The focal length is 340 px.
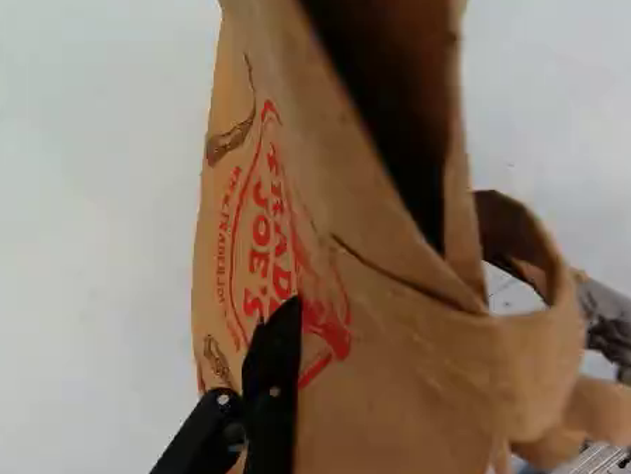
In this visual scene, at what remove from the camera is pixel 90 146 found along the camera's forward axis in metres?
0.346

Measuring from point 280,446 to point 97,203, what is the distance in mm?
364

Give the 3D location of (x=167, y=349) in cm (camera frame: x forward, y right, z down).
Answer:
(42.4, -19.5, 14.9)

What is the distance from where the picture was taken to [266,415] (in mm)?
114

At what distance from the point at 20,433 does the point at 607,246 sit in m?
0.838

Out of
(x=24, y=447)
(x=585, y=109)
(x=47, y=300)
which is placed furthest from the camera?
(x=24, y=447)

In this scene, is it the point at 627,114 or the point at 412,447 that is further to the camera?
the point at 627,114

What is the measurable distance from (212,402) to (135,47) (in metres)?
0.343

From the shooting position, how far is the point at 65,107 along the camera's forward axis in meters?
0.335

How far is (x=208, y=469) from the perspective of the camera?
10.4 centimetres

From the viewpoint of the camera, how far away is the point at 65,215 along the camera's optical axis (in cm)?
36.8

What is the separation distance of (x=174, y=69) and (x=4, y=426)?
58.1 cm

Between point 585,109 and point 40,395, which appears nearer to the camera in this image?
point 585,109

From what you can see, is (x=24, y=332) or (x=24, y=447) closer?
(x=24, y=332)

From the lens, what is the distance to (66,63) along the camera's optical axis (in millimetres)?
323

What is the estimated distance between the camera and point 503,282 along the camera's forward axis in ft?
1.320

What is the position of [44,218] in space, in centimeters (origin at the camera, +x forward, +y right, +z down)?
(36.9, -31.0, -2.1)

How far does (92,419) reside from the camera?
0.461 meters

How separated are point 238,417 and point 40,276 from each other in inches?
16.30

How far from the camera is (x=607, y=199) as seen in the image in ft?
1.220

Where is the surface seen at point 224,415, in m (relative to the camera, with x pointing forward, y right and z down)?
(0.114, -0.033, 0.063)

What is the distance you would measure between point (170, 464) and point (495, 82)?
15.35 inches

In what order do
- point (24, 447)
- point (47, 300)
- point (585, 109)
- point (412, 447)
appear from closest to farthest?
point (412, 447)
point (585, 109)
point (47, 300)
point (24, 447)
